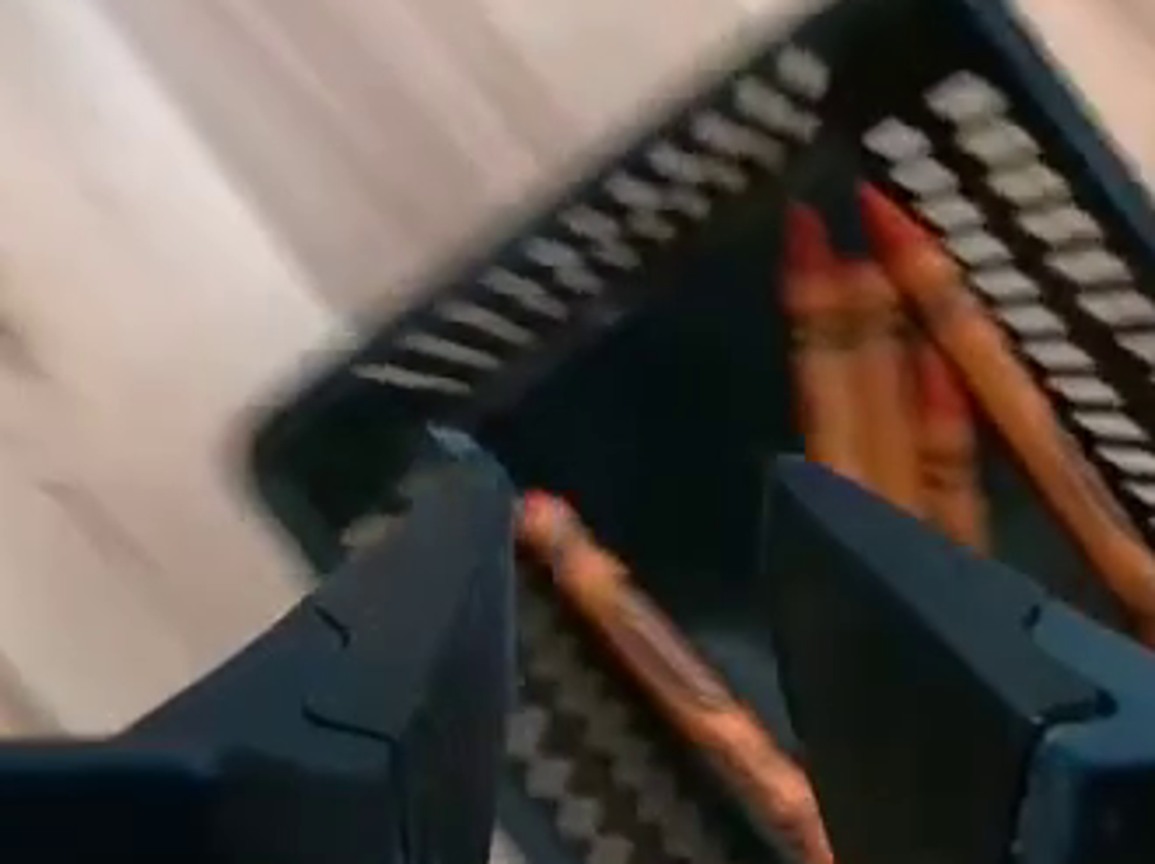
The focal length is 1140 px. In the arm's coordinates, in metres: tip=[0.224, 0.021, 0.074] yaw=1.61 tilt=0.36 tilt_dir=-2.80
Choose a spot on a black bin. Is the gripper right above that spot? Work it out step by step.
Black bin: at (1051, 204)
Where the gripper would land: (665, 409)
Offset right in the image ≈ 0.051 m
Offset up in the image ≈ 0.032 m
Image right, in the arm's axes = (cos(yaw), sin(yaw)) = (cos(1.61), sin(1.61)) = (-0.039, 0.999)
Image up, in the arm's axes = (-sin(yaw), cos(yaw)) = (-0.999, -0.039)
Move = offset right × image right + offset up × image up = 0.051 × (-0.039, 0.999) + 0.032 × (-0.999, -0.039) = (-0.034, 0.050) m
Goal = tip + move = (0.224, 0.021) + (-0.034, 0.050) = (0.190, 0.071) m
Length of the move = √((-0.034)² + 0.050²) = 0.060 m
Lined up (within 0.02 m)? 0.060 ≥ 0.02, so no
